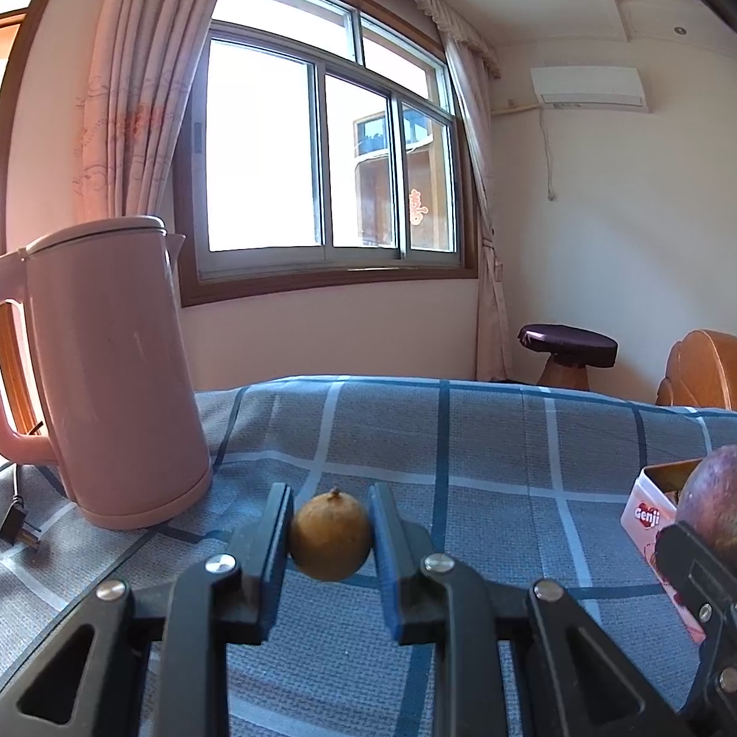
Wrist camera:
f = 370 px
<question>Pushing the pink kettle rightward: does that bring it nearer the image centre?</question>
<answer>yes</answer>
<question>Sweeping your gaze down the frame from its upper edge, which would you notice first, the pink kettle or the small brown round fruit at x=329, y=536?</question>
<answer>the pink kettle</answer>
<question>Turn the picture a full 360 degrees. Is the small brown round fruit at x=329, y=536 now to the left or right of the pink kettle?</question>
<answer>right</answer>
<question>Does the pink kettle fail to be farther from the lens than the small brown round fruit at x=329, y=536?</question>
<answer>no</answer>
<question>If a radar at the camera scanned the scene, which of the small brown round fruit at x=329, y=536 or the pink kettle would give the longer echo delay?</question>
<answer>the pink kettle</answer>
